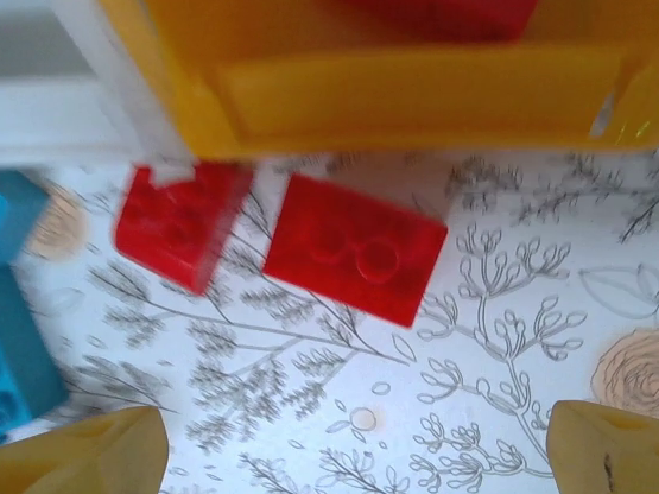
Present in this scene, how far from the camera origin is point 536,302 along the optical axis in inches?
5.79

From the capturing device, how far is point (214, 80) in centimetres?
10.9

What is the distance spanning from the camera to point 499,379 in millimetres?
153

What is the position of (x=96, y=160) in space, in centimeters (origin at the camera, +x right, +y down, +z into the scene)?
(-6.7, -2.5, 13.5)

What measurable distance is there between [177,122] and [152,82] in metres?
0.013

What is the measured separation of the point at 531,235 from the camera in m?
0.144

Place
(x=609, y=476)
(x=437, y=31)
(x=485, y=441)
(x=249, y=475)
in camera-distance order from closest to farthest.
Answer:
(x=609, y=476) < (x=437, y=31) < (x=485, y=441) < (x=249, y=475)

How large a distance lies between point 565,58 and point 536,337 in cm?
8.9

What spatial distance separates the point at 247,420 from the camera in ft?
0.573

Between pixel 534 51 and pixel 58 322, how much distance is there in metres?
0.188

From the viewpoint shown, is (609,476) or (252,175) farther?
(252,175)

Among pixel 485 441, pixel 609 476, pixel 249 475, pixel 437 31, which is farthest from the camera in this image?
pixel 249 475

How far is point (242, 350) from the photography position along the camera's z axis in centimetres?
17.1

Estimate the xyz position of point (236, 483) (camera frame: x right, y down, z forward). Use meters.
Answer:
(-0.036, 0.092, 0.180)

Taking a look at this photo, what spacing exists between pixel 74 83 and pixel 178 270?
6.0 cm

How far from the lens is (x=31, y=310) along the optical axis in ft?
0.614

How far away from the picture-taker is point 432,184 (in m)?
0.149

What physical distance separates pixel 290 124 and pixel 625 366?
0.129m

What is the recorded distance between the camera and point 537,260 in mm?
145

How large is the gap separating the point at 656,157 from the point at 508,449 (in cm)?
10.6

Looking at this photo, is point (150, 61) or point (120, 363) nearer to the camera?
point (150, 61)

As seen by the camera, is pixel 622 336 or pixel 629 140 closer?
pixel 629 140

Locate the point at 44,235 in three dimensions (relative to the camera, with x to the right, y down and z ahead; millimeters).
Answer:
(-109, -4, 181)
